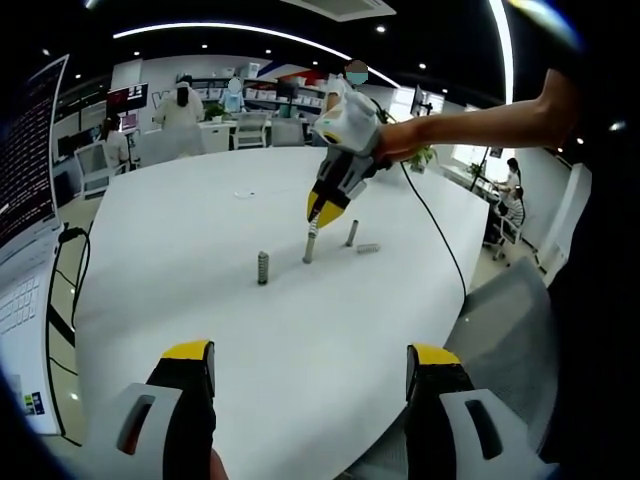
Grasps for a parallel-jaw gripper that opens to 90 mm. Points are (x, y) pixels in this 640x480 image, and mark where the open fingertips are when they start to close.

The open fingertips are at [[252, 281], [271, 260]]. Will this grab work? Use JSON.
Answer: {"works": true}

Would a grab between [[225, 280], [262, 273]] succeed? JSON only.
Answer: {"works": false, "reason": "finger_hits_object"}

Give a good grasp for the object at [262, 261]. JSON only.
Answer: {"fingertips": [[251, 280], [274, 261]]}

